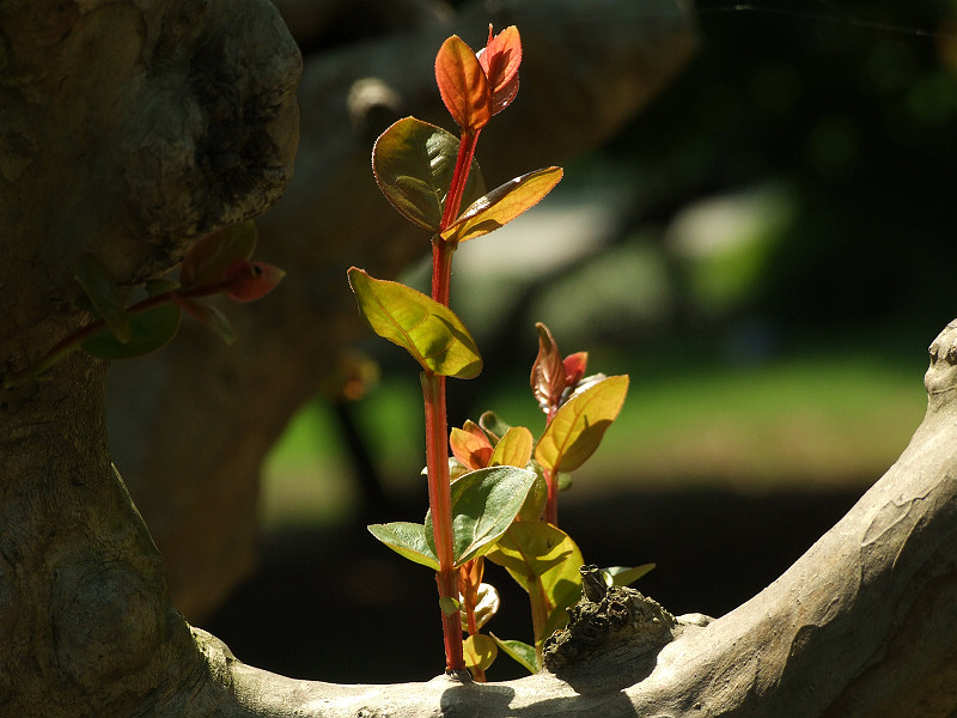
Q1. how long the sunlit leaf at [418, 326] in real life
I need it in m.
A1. 0.035 metres

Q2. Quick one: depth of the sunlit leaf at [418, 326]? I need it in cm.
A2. 35.1 centimetres

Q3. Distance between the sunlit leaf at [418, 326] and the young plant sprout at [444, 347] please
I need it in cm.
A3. 0.8 centimetres

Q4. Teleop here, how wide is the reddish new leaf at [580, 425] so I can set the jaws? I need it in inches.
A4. 0.5 inches

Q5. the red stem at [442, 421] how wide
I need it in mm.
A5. 4 millimetres

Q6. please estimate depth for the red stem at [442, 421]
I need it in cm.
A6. 36.6 centimetres

